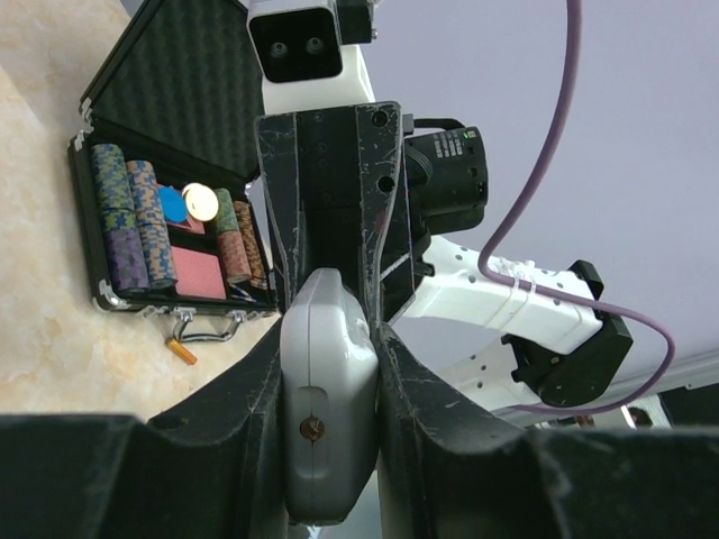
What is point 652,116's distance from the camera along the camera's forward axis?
70.1 cm

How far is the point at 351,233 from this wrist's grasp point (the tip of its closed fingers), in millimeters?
111

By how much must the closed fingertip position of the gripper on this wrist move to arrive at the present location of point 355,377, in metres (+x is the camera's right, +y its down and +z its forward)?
(0.007, 0.004, -0.044)

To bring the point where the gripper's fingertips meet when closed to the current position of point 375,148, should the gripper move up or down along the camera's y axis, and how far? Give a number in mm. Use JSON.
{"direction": "up", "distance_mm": 77}

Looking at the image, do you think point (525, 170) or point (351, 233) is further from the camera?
point (525, 170)

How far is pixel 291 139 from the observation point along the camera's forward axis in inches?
9.25

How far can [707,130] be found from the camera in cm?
69.1

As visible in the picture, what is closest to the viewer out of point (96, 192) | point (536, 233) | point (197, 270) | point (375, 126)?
point (375, 126)

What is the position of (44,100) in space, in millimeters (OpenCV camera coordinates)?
(-360, -193, 530)

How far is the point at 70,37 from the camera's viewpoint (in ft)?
1.997

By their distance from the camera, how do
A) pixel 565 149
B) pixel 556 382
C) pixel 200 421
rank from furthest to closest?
pixel 565 149 > pixel 556 382 > pixel 200 421

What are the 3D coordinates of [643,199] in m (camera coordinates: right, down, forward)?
(0.423, -0.105, 0.744)

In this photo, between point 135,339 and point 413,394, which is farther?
point 135,339

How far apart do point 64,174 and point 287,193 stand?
16.33 inches

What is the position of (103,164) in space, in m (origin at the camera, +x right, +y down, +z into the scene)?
(-0.283, -0.116, 0.519)

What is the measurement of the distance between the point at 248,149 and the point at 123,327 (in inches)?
13.67

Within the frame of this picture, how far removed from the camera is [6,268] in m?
0.418

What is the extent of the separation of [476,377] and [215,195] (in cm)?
42.3

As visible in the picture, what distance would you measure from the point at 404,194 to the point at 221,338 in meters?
0.447

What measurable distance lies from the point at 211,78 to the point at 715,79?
0.663 metres

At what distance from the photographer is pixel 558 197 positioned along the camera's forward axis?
770 millimetres

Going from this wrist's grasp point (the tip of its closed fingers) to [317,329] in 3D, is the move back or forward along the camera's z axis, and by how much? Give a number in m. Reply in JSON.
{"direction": "back", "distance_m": 0.044}

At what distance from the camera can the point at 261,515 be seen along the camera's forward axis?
0.244ft

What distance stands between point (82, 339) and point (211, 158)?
1.111 feet

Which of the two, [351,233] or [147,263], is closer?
[351,233]

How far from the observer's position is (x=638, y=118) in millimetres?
704

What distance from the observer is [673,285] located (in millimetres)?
782
